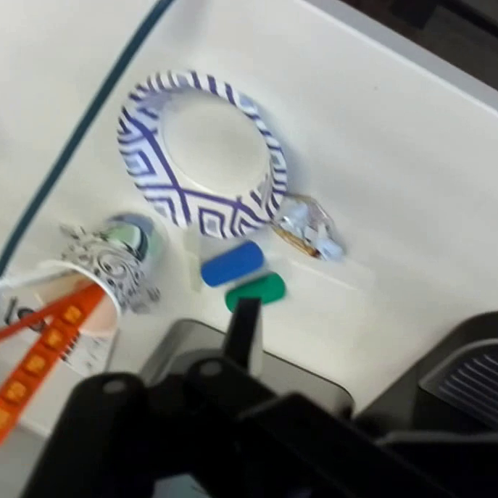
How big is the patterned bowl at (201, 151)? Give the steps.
Actual span ≈ 14.4 cm
Edge pixels: (152, 75), (250, 232)
Apparent span = √((250 - 152)² + (232 - 75)²) = 185 px
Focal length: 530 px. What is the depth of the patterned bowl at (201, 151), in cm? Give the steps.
Depth = focal length × actual span / apparent span = 530 × 14.4 / 185 = 41.3 cm
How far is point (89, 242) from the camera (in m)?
0.477
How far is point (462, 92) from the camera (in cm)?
36.5
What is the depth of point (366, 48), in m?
0.360
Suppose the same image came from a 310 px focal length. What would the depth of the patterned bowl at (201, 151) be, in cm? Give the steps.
Depth = focal length × actual span / apparent span = 310 × 14.4 / 185 = 24.1 cm
